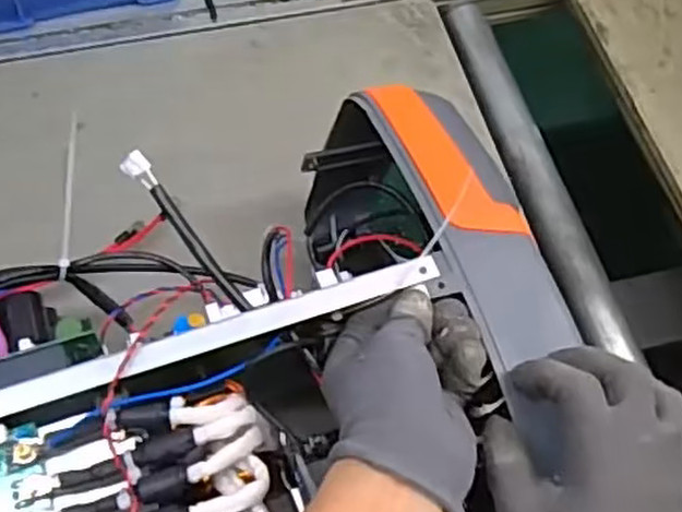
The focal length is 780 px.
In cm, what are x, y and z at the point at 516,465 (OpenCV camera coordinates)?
(8.4, 10.2, 41.2)

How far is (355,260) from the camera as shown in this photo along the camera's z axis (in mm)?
597

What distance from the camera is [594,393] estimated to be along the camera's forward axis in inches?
15.96

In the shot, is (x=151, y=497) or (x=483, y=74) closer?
(x=151, y=497)

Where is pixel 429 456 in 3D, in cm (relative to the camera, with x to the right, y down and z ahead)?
(3.9, 9.1, 37.6)

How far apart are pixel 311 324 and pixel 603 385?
15.8 cm

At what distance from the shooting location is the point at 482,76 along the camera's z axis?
0.81 m

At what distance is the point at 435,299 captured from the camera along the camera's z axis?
1.532ft

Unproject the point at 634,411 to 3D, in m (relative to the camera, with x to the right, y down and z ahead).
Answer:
(0.138, 0.072, 0.404)

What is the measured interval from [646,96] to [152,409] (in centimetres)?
60.3

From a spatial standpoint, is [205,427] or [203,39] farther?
[203,39]

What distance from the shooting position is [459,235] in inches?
18.86

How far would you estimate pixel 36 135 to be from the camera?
2.252 feet

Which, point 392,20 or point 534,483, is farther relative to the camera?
point 392,20

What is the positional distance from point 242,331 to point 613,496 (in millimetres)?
197

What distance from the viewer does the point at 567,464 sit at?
1.296 feet

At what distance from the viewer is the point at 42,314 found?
504 mm

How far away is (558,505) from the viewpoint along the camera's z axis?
0.39 metres

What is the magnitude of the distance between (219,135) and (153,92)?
0.08 metres

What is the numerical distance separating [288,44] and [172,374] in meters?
0.41

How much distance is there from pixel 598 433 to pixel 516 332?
0.08m
